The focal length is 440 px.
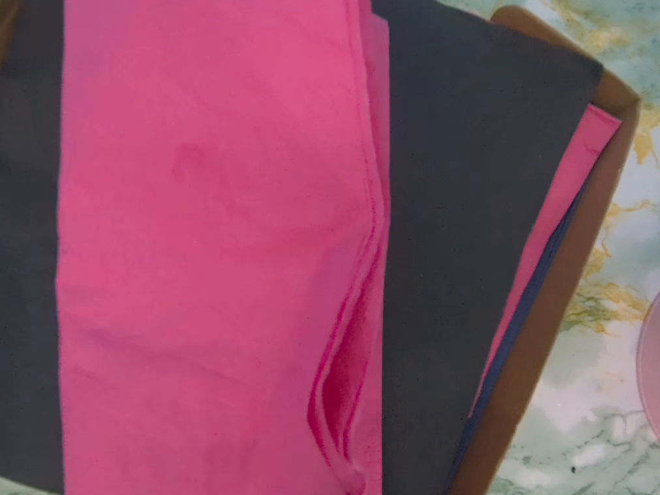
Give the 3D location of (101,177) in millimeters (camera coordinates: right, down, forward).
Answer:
(-60, -17, 119)

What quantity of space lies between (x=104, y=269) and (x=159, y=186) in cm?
2.6

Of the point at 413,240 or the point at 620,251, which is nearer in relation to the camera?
the point at 413,240

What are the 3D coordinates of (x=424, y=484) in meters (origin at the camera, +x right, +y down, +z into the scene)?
(0.034, 0.078, 0.146)

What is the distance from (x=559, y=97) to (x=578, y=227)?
0.045 meters

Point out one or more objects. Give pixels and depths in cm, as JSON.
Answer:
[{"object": "pink napkin", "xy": [220, 250], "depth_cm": 11.5}, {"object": "brown napkin box", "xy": [619, 114], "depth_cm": 16.8}]

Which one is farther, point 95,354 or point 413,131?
point 413,131

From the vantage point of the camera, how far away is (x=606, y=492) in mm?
197

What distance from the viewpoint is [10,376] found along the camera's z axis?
13.3cm

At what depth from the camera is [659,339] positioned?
0.199m

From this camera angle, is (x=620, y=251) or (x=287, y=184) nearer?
(x=287, y=184)

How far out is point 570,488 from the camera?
19.6 centimetres

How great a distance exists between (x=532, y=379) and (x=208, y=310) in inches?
4.23

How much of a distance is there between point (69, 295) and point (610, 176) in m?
0.180

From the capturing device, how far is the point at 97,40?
0.409 ft

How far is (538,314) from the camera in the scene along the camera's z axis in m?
0.154

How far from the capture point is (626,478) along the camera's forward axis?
19.8cm

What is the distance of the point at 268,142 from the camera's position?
0.117 meters
